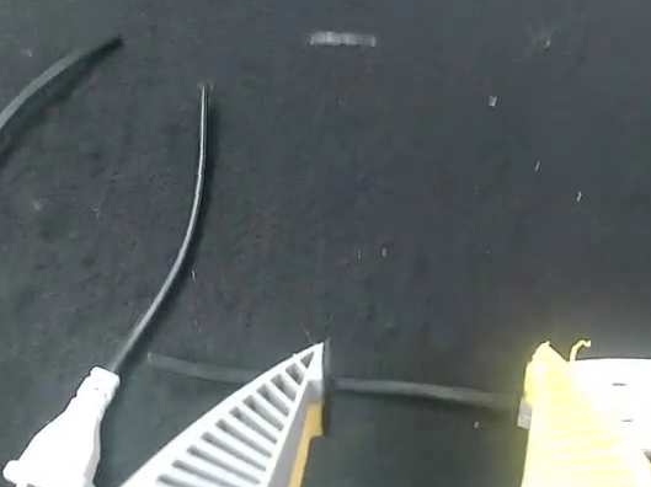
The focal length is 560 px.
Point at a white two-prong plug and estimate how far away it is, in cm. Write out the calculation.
Position in the image: (58, 460)
Opposite edges: (37, 434), (94, 486)
Apparent size = √((94 − 37)² + (486 − 434)²) = 77 px
Real size ≈ 2.3 cm
Depth = focal length × real size ÷ apparent size = 560 × 2.3 ÷ 77 = 16.7 cm
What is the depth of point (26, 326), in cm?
19.4
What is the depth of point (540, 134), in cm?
25.6
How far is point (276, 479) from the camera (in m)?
0.087
